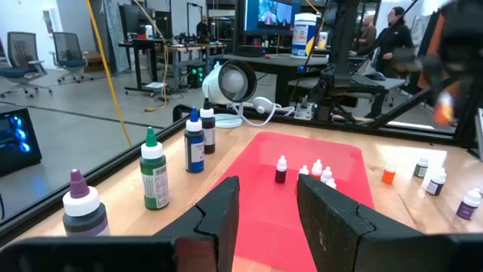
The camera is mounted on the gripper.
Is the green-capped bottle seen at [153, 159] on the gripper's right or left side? left
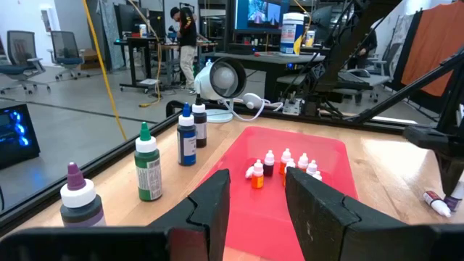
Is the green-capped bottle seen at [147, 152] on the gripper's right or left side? left
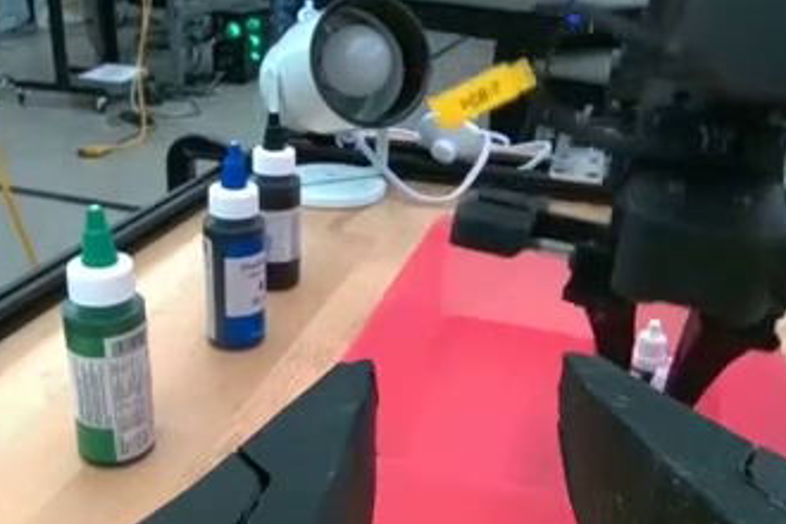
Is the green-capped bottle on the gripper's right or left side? left
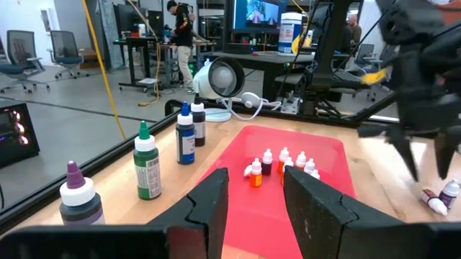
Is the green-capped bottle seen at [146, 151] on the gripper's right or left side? left
